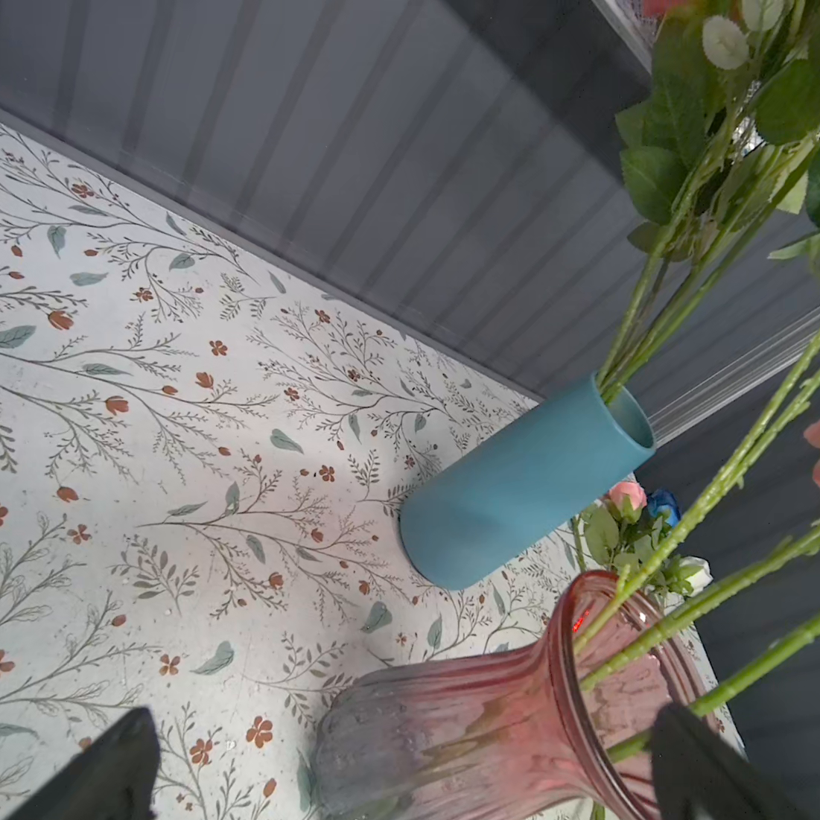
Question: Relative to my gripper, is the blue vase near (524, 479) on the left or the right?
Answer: right

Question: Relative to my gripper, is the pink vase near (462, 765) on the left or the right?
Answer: right

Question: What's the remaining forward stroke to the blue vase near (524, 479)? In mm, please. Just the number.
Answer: 261

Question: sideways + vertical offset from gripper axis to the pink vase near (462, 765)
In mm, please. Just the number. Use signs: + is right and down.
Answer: 28, 151

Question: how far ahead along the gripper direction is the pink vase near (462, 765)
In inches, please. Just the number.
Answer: 3.5

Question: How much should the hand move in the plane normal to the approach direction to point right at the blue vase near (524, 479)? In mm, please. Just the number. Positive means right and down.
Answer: 91, 102

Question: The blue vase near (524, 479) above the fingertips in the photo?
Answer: yes

